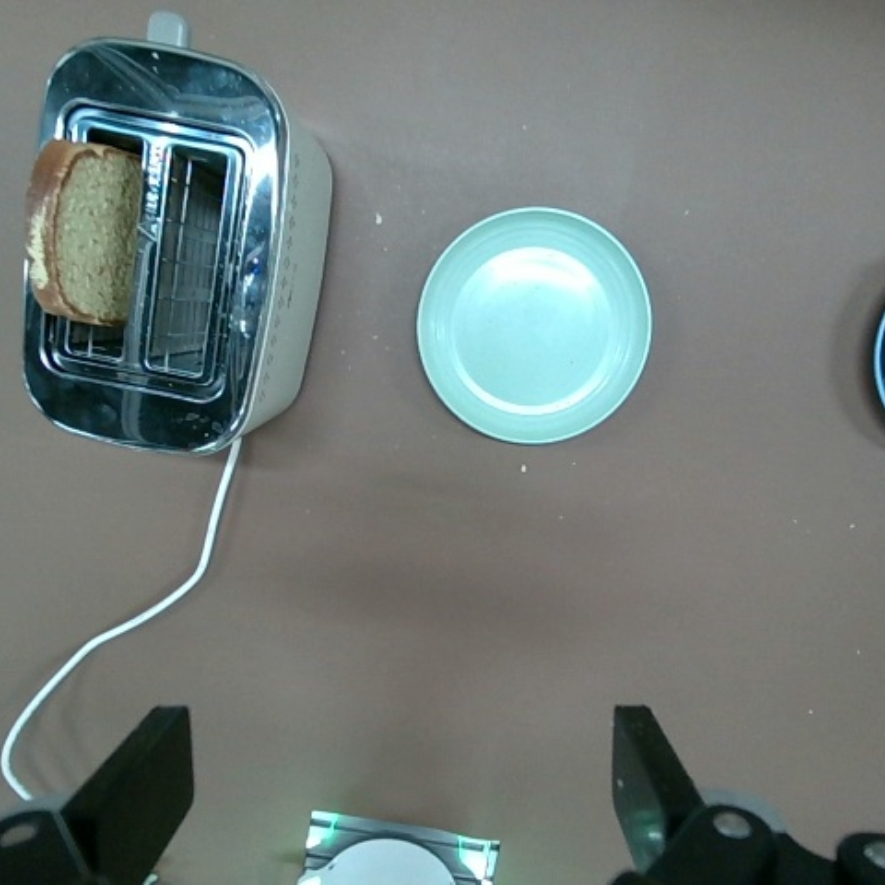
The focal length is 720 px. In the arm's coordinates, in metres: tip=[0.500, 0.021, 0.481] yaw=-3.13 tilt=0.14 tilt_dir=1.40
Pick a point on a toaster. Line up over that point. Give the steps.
Toaster: pixel (290, 240)
Going straight down, the gripper lands at: (451, 404)
Offset right in the image: about -0.102 m
Offset up in the image: about 0.131 m
Image right, in the arm's axes = (cos(yaw), sin(yaw)) = (cos(-3.13), sin(-3.13)) = (-1.000, -0.012)
Image up, in the arm's axes = (-sin(yaw), cos(yaw)) = (0.012, -1.000)
Move = offset right * image right + offset up * image up = -0.102 * (-1.000, -0.012) + 0.131 * (0.012, -1.000) = (0.104, -0.130) m
Target = tip + move = (0.500, 0.021) + (0.104, -0.130) = (0.604, -0.109) m
Length of the move = sqrt(0.104^2 + (-0.130)^2) = 0.166 m
Lined up already (within 0.02 m)? 0.166 >= 0.02, so no
